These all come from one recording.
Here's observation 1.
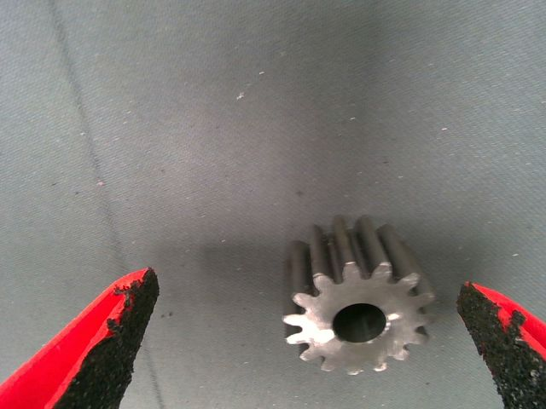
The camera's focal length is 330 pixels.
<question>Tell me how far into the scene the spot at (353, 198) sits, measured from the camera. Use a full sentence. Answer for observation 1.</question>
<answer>The distance between the lens and the spot at (353, 198) is 0.099m.</answer>
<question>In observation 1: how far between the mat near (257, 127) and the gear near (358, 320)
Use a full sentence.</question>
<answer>From the mat near (257, 127) to the gear near (358, 320) it is 0.061m.</answer>
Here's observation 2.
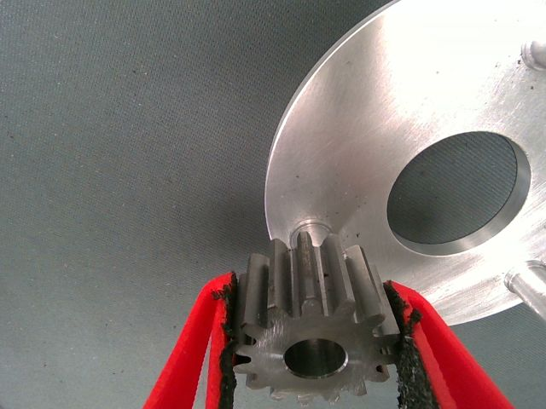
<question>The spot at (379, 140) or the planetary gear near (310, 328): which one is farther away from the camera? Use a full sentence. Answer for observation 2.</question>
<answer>Of the two, the spot at (379, 140) and the planetary gear near (310, 328), the farther is the spot at (379, 140).</answer>
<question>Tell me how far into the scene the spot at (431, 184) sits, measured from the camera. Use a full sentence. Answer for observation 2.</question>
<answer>Measured from the camera, the spot at (431, 184) is 0.119m away.</answer>
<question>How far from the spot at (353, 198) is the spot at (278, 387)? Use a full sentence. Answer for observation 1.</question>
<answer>A straight line from the spot at (278, 387) to the spot at (353, 198) would be 0.092m long.</answer>
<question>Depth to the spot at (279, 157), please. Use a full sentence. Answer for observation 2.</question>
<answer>The distance from the camera to the spot at (279, 157) comes out to 0.106m.</answer>
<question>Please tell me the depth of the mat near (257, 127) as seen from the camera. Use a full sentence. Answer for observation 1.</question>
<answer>The distance from the camera to the mat near (257, 127) comes out to 0.090m.</answer>
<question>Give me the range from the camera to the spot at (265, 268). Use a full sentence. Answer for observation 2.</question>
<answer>The spot at (265, 268) lies at roughly 0.088m from the camera.</answer>
